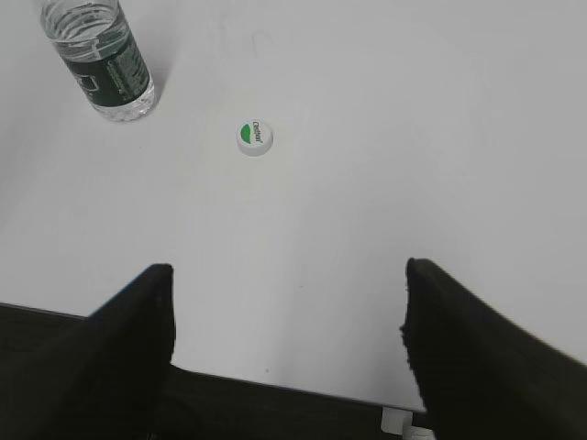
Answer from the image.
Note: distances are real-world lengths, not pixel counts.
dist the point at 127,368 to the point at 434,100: 387 millimetres.
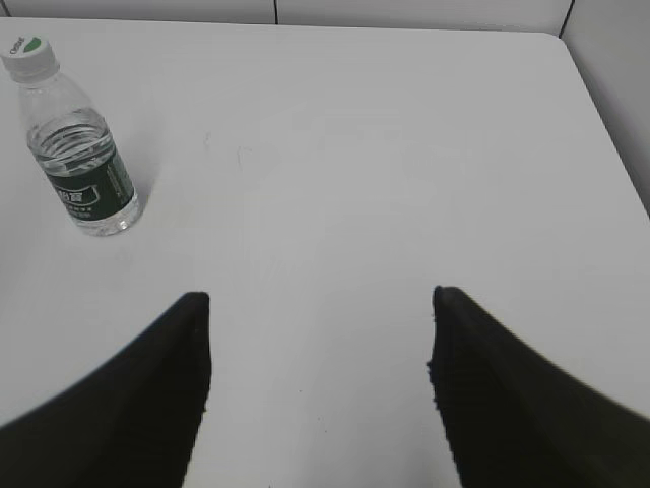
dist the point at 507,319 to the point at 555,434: 351 millimetres.
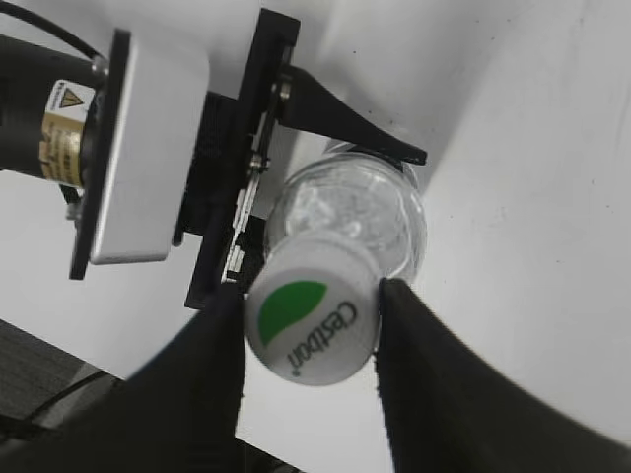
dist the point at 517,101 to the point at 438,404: 212 millimetres.
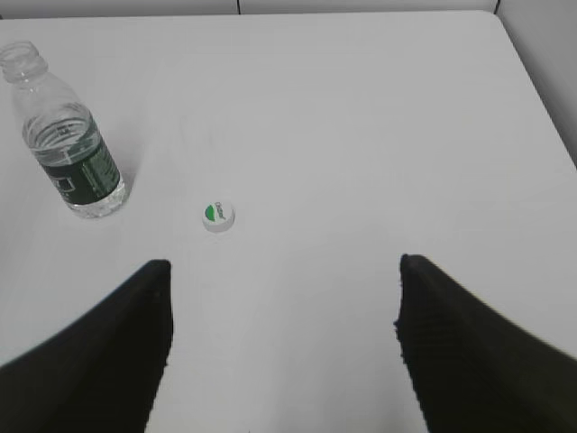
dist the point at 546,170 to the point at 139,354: 481 millimetres.
